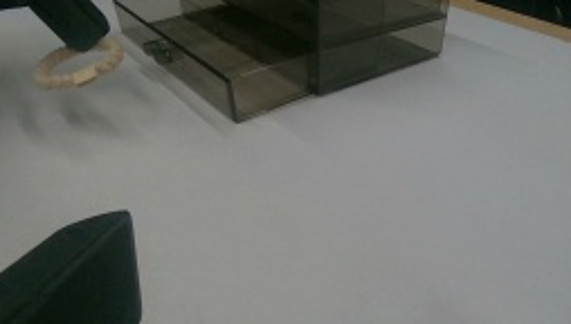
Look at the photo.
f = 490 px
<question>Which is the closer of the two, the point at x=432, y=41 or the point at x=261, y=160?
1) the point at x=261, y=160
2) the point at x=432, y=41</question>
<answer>1)</answer>
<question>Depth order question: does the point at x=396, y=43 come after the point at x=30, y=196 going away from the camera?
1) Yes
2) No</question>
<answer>1)</answer>
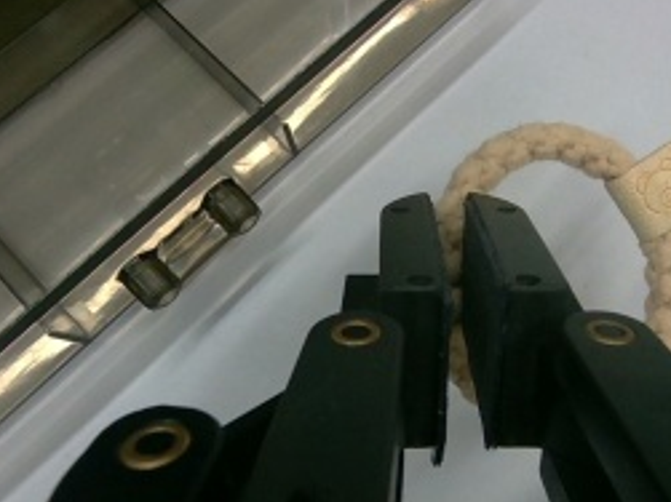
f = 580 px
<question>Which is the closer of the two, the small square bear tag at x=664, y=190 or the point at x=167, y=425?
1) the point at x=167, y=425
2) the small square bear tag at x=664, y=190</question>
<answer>1)</answer>
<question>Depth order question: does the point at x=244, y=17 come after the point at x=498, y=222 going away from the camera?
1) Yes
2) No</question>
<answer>1)</answer>
